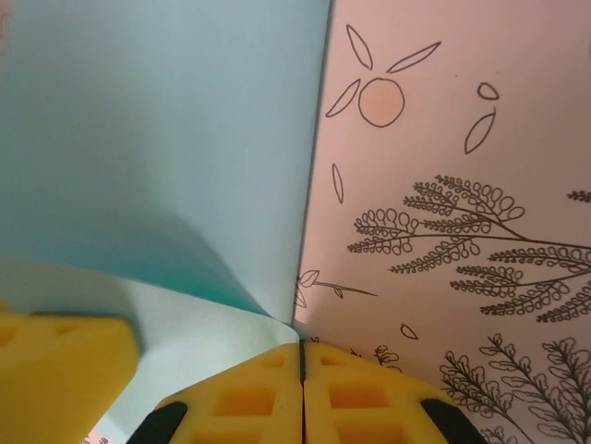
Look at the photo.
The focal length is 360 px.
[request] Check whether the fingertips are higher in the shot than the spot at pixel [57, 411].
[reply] Yes.
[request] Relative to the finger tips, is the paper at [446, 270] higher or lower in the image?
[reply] In the image, the paper at [446, 270] appears higher than the finger tips.
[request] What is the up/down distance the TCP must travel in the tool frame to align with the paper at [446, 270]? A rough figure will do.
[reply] In the tool frame, the up-or-down offset from the tool line to the paper at [446, 270] is 0.03 m up.
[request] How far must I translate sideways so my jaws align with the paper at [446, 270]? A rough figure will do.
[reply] I need to move sideways to line up with the paper at [446, 270], and the move is 0.03 m to the right.
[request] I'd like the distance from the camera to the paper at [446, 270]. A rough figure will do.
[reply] Along the camera's viewing axis, the paper at [446, 270] is 0.07 m out.
